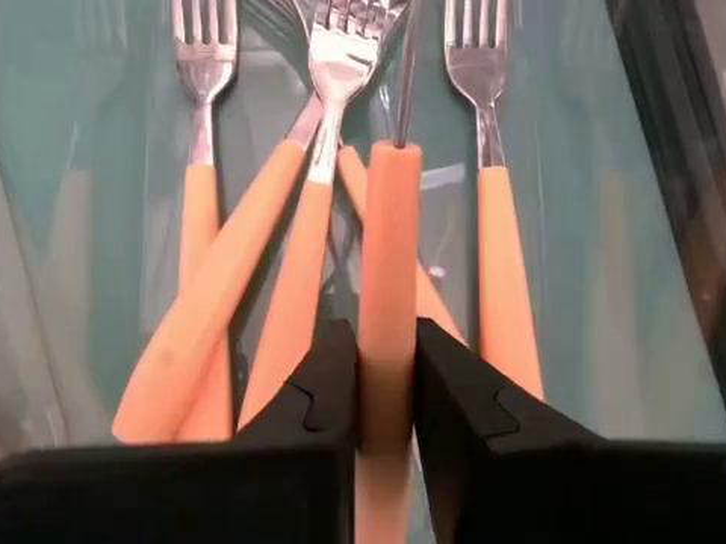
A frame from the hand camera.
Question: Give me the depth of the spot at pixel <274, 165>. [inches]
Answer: It's roughly 6.7 inches from the lens.

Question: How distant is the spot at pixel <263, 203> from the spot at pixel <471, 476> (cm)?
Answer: That's roughly 12.2 centimetres.

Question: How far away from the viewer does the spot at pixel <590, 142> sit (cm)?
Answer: It's about 20.0 centimetres away.

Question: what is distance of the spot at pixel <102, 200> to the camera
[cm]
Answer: Around 17.9 centimetres.

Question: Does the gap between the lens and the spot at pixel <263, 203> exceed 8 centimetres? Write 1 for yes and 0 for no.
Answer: 1

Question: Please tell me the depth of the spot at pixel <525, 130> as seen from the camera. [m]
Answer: The depth is 0.198 metres.

